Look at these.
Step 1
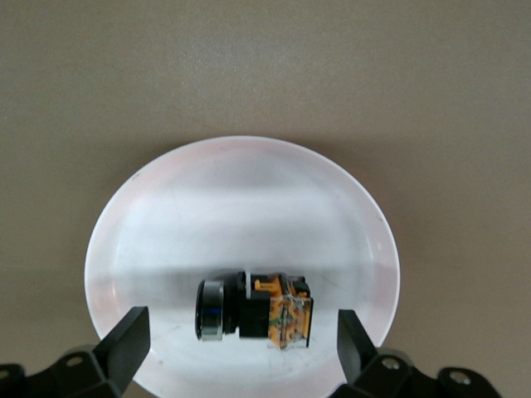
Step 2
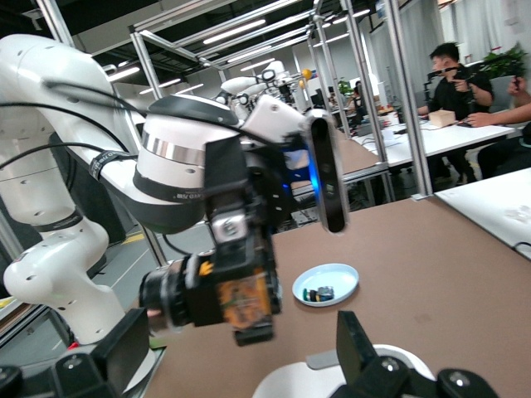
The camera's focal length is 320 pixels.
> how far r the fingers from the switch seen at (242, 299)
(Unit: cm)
5.7 cm
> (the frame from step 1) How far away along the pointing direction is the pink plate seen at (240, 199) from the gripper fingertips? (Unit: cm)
3.5 cm
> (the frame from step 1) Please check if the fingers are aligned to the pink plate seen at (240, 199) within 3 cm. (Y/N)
N
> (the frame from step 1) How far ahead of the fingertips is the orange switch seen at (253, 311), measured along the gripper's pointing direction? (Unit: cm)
1.7 cm
